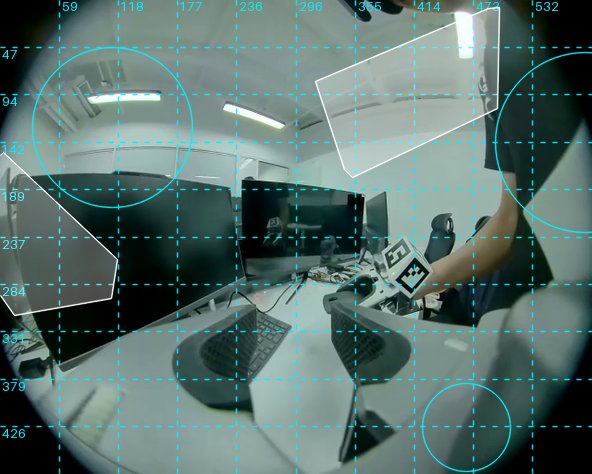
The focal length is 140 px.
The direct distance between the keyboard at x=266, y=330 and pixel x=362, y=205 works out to 0.72 meters.
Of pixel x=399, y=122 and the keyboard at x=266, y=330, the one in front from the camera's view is the keyboard at x=266, y=330.
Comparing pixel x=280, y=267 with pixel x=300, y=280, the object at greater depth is pixel x=300, y=280.
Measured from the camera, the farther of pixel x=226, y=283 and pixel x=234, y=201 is pixel x=234, y=201.
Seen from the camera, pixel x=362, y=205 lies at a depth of 0.71 meters.
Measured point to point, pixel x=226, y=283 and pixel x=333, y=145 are 3.61 meters apart.
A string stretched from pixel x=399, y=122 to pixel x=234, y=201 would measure 3.45 meters.
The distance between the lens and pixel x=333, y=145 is 2.93 meters.
